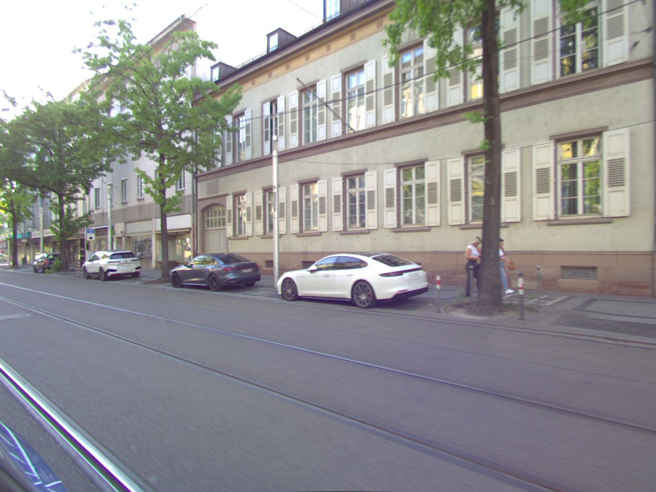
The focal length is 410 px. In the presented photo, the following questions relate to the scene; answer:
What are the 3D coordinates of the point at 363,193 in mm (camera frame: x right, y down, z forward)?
(1759, -2524, 20247)

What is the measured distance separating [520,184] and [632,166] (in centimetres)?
291

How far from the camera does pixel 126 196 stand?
116 feet

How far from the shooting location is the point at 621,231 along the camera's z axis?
11.0 m

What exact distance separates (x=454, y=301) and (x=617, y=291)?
4575 millimetres

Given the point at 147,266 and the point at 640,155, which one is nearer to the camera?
the point at 640,155

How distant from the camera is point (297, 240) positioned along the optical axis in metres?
20.2

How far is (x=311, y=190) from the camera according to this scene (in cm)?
1979

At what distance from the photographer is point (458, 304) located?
1000 cm

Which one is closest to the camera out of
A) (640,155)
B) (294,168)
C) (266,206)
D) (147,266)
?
(640,155)

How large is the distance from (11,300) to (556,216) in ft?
58.6

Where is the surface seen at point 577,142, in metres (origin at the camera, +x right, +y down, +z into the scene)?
(7.76, -3.11, 12.37)

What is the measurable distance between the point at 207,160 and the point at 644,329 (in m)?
24.2

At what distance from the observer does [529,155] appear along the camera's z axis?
12.6m

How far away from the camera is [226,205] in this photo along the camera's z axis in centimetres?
2441

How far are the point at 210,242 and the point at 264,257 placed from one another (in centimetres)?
613

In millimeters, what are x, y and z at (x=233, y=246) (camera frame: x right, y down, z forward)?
(-5453, 4, 23942)

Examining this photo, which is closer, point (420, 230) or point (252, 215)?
point (420, 230)

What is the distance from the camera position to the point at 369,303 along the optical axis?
34.1 ft

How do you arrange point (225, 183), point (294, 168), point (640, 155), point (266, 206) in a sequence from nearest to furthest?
1. point (640, 155)
2. point (294, 168)
3. point (266, 206)
4. point (225, 183)

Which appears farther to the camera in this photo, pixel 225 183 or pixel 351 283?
pixel 225 183

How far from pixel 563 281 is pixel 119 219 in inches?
1361

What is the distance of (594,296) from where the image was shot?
10988mm
